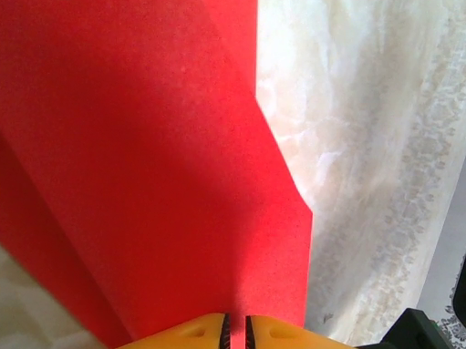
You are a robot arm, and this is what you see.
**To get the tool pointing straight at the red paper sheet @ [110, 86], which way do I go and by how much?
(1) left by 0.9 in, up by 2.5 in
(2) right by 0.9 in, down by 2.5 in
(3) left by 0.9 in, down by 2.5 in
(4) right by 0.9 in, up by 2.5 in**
1

